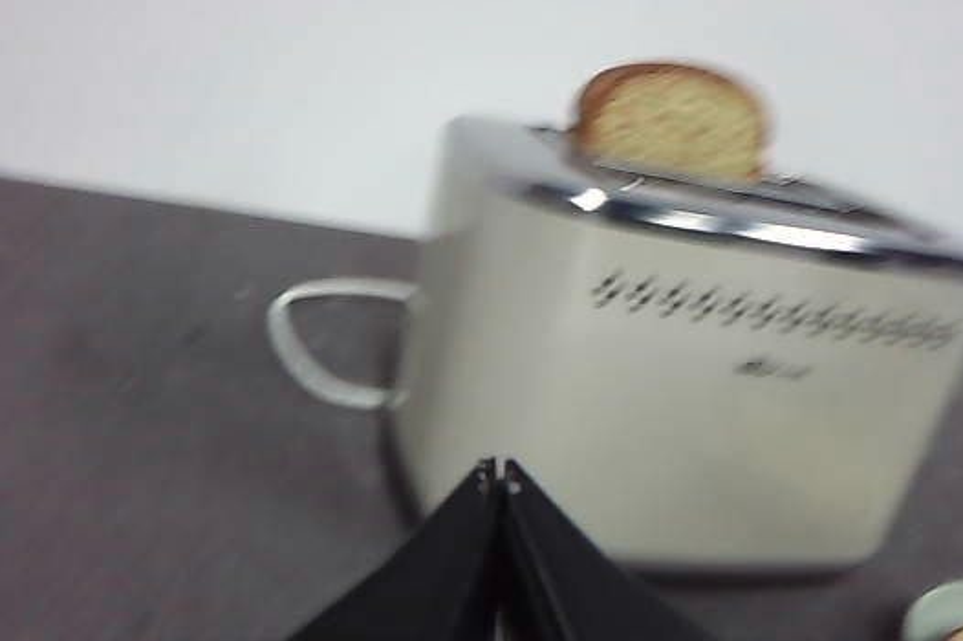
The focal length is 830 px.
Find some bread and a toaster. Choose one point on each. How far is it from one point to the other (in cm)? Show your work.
Bread: at (660, 116), depth ≈ 39.9 cm
Toaster: at (722, 365), depth ≈ 33.2 cm
Difference in the image plane ≈ 11.6 cm
Depth difference = 39.9 - 33.2 = 6.7 cm
Distance = sqrt(difference in the image plane^2 + depth difference^2) = sqrt(11.6^2 + 6.7^2) = 13.4 cm
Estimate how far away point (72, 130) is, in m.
0.73
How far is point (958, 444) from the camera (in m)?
0.64
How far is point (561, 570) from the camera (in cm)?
9.4
